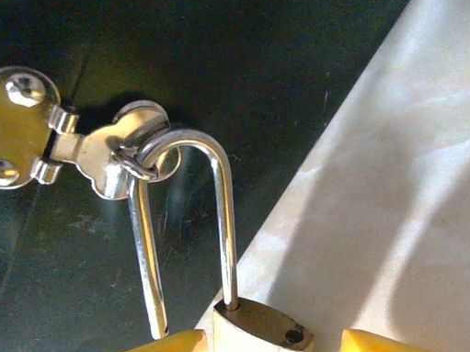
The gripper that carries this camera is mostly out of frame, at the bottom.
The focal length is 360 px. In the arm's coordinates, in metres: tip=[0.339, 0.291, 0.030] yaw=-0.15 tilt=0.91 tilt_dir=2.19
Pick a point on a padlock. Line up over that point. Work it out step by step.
Padlock: at (254, 350)
Where the gripper would land: (293, 343)
Offset right in the picture: about -0.011 m
Offset up in the picture: about -0.003 m
Picture right, in the arm's axes = (cos(yaw), sin(yaw)) = (cos(-0.15), sin(-0.15)) = (0.989, -0.149)
Picture up, in the arm's axes = (-sin(yaw), cos(yaw)) = (0.149, 0.989)
Move = offset right * picture right + offset up * picture up = -0.011 * (0.989, -0.149) + (-0.003) * (0.149, 0.989) = (-0.011, -0.001) m
Target = tip + move = (0.339, 0.291) + (-0.011, -0.001) = (0.328, 0.290) m
Length of the move = sqrt((-0.011)^2 + (-0.001)^2) = 0.011 m
Lined up before the move (within 0.02 m)? 0.011 < 0.02, so yes
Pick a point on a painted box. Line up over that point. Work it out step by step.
Painted box: at (254, 42)
Where the gripper would land: (293, 343)
Offset right in the picture: about 0.009 m, ignoring height (the point only appears left of the landing spot because of the viewpoint)
Offset up in the picture: about 0.074 m
Picture right, in the arm's axes = (cos(yaw), sin(yaw)) = (cos(-0.15), sin(-0.15)) = (0.989, -0.149)
Picture up, in the arm's axes = (-sin(yaw), cos(yaw)) = (0.149, 0.989)
Move = offset right * picture right + offset up * picture up = 0.009 * (0.989, -0.149) + 0.074 * (0.149, 0.989) = (0.020, 0.072) m
Target = tip + move = (0.339, 0.291) + (0.020, 0.072) = (0.359, 0.363) m
Length of the move = sqrt(0.020^2 + 0.072^2) = 0.075 m
Lined up before the move (within 0.02 m)? 0.075 >= 0.02, so no
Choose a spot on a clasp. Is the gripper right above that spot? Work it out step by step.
Clasp: at (88, 148)
Where the gripper would land: (293, 343)
Offset right in the picture: about -0.016 m
Offset up in the picture: about 0.047 m
Picture right, in the arm's axes = (cos(yaw), sin(yaw)) = (cos(-0.15), sin(-0.15)) = (0.989, -0.149)
Picture up, in the arm's axes = (-sin(yaw), cos(yaw)) = (0.149, 0.989)
Move = offset right * picture right + offset up * picture up = -0.016 * (0.989, -0.149) + 0.047 * (0.149, 0.989) = (-0.009, 0.049) m
Target = tip + move = (0.339, 0.291) + (-0.009, 0.049) = (0.330, 0.340) m
Length of the move = sqrt((-0.009)^2 + 0.049^2) = 0.050 m
Lined up (within 0.02 m)? 0.050 >= 0.02, so no
